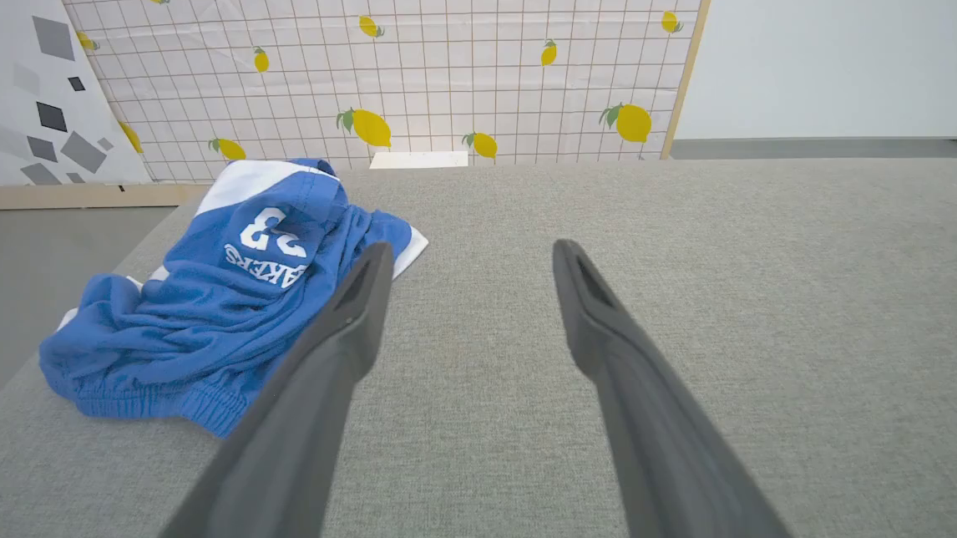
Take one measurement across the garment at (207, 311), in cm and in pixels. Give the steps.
Real span ≈ 17.8 cm
Opposite edges: (97, 415), (341, 186)
Span in the image = √((341 - 97)² + (415 - 186)²) = 335 px
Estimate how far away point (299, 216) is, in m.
0.24
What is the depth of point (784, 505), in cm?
16.5
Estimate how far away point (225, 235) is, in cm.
22.9
